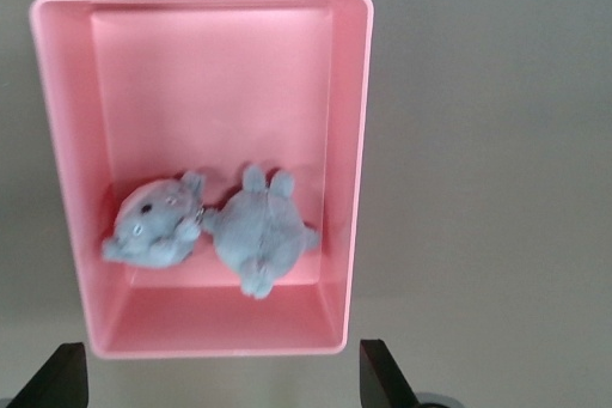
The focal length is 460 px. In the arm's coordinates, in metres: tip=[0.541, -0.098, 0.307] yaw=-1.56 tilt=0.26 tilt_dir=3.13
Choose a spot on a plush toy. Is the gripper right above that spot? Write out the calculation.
Plush toy: pixel (259, 232)
Spot straight below the gripper: (241, 123)
Error right in the picture ~ 0.017 m
Error up in the picture ~ -0.094 m
Picture right, in the arm's axes = (cos(yaw), sin(yaw)) = (cos(-1.56), sin(-1.56)) = (0.011, -1.000)
Picture up, in the arm's axes = (-sin(yaw), cos(yaw)) = (1.000, 0.011)
Move = error right * picture right + error up * picture up = 0.017 * (0.011, -1.000) + (-0.094) * (1.000, 0.011) = (-0.094, -0.018) m
Target = tip + move = (0.541, -0.098) + (-0.094, -0.018) = (0.447, -0.116) m
Distance to move = sqrt((-0.094)**2 + (-0.018)**2) = 0.096 m
Lined up (within 0.02 m)? 0.096 >= 0.02, so no
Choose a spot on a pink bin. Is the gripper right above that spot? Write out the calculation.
Pink bin: pixel (212, 83)
Spot straight below the gripper: (241, 123)
Error right in the picture ~ -0.028 m
Error up in the picture ~ 0.041 m
Picture right, in the arm's axes = (cos(yaw), sin(yaw)) = (cos(-1.56), sin(-1.56)) = (0.011, -1.000)
Picture up, in the arm's axes = (-sin(yaw), cos(yaw)) = (1.000, 0.011)
Move = error right * picture right + error up * picture up = -0.028 * (0.011, -1.000) + 0.041 * (1.000, 0.011) = (0.041, 0.028) m
Target = tip + move = (0.541, -0.098) + (0.041, 0.028) = (0.582, -0.070) m
Distance to move = sqrt(0.041**2 + 0.028**2) = 0.050 m
Lined up (within 0.02 m)? 0.050 >= 0.02, so no
